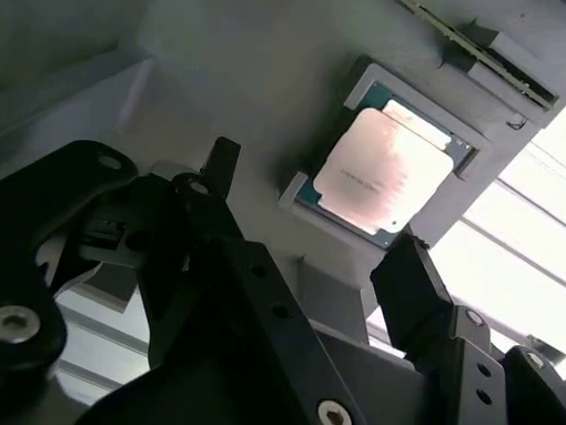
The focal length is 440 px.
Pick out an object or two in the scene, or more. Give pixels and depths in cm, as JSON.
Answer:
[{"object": "cpu", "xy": [384, 173], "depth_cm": 16.7}]

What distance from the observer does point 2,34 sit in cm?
16.3

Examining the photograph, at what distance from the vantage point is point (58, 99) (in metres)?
0.109

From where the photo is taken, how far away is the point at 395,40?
159 millimetres

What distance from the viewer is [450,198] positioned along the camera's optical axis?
0.613 ft

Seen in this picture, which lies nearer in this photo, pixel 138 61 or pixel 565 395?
pixel 565 395

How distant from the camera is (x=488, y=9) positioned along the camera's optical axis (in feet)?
0.503

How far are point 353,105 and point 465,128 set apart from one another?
4.4cm

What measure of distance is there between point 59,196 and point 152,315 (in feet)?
0.107

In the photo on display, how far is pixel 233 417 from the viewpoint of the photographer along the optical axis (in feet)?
0.213

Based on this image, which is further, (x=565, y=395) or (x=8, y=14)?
(x=8, y=14)

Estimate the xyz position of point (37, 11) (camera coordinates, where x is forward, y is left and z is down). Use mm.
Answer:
(159, 88, -72)

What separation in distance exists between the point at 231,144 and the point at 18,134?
60 millimetres

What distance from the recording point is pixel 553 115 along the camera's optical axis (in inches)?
5.82

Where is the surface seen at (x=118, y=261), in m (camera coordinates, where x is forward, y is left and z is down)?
(0.098, 0.037, 0.011)

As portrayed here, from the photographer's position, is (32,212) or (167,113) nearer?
(32,212)

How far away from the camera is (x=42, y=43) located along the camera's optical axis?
0.537 feet

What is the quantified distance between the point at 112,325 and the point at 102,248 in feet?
0.520
